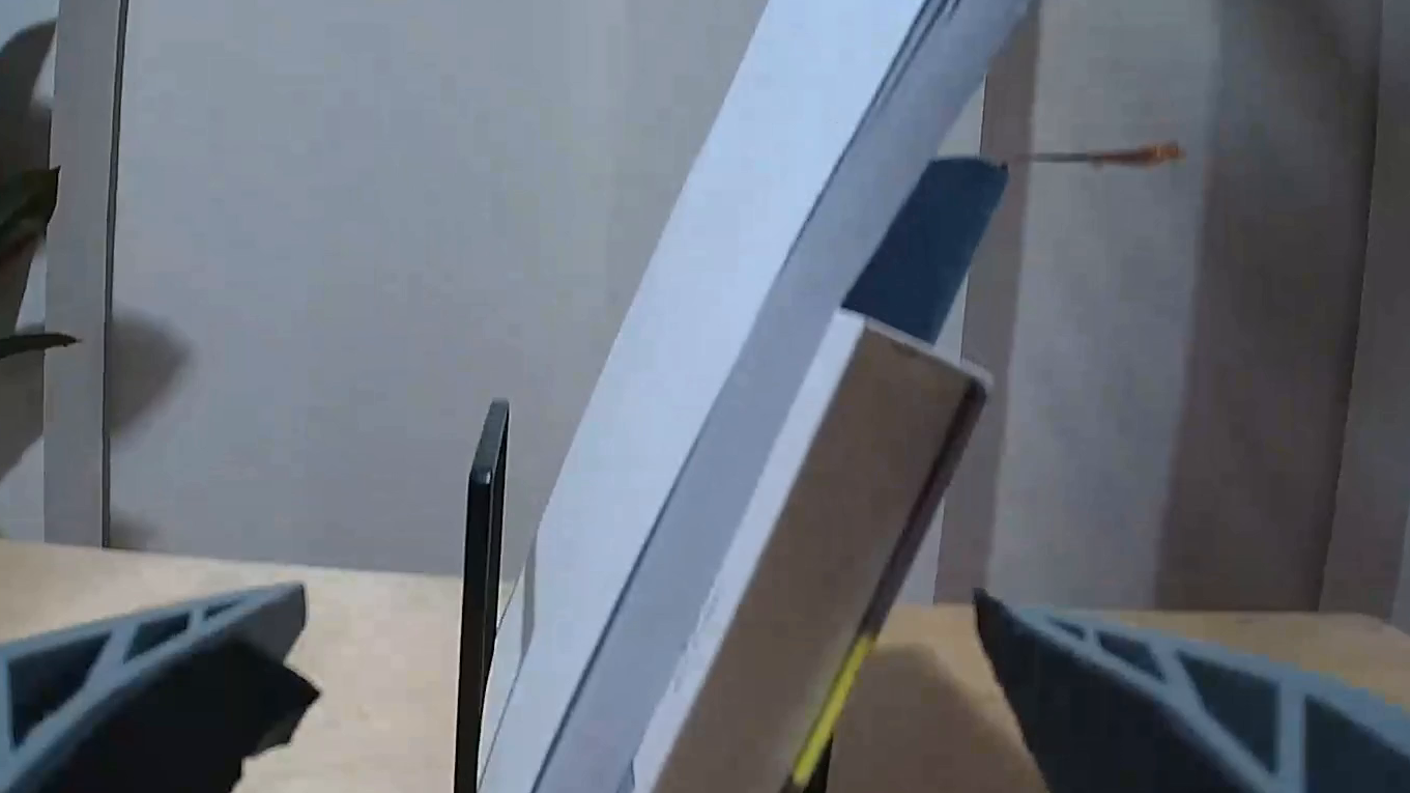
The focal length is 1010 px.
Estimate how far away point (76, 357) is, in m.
1.44
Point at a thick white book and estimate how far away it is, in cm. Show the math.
Location: (881, 419)
Opposite edges: (692, 639), (825, 701)
Apparent size = sqrt((825 - 692)**2 + (701 - 639)**2) = 147 px
True size ~ 3.1 cm
Distance from the camera = focal length * true size / apparent size = 1010 * 3.1 / 147 = 21.3 cm
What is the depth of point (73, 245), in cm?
140.8
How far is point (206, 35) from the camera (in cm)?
150.4
